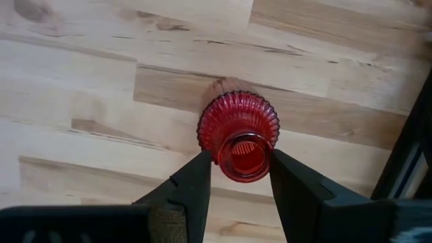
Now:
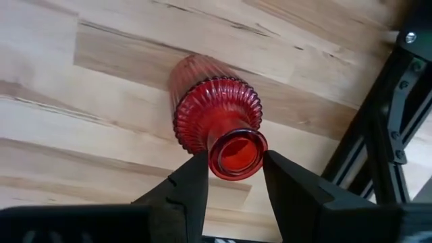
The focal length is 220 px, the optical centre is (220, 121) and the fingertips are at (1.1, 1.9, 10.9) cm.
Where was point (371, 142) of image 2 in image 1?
[428, 148]
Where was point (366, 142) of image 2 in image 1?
[423, 149]
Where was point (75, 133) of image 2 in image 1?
[136, 159]
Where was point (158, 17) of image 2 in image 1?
[200, 52]
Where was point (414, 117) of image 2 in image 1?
out of view
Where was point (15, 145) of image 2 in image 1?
[92, 171]
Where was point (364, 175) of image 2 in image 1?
[427, 186]
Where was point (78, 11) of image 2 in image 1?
[136, 57]
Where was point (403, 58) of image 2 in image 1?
out of view
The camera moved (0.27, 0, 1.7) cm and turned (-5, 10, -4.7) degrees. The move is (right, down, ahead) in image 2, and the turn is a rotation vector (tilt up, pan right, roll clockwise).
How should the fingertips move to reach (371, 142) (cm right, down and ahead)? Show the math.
Same point in image 1: (428, 148)
Lens distortion: small
Without the rotation = (428, 148) rotated by (5, -10, 4.7) degrees = (362, 140)
Shift in x = 362 - 371 = -9 px, too small to triangulate
Depth by eye ~ 24.4 cm
Right of the camera ~ 17.0 cm
Down from the camera ~ 2.3 cm
Offset = (right, down, depth) - fingertips = (17.0, 2.3, 24.4) - (1.1, 1.9, 10.9) = (15.9, 0.4, 13.5) cm
Between the fingers? no
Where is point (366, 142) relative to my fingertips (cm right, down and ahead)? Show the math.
Same point in image 1: (423, 149)
Lens distortion: small
Without the rotation = (423, 149) rotated by (5, -10, 4.7) degrees = (358, 140)
Shift in x = 358 - 366 = -8 px, too small to triangulate
Depth by eye ~ 25.0 cm
Right of the camera ~ 16.8 cm
Down from the camera ~ 2.4 cm
Offset = (right, down, depth) - fingertips = (16.8, 2.4, 25.0) - (1.1, 1.9, 10.9) = (15.7, 0.5, 14.1) cm
Between the fingers? no
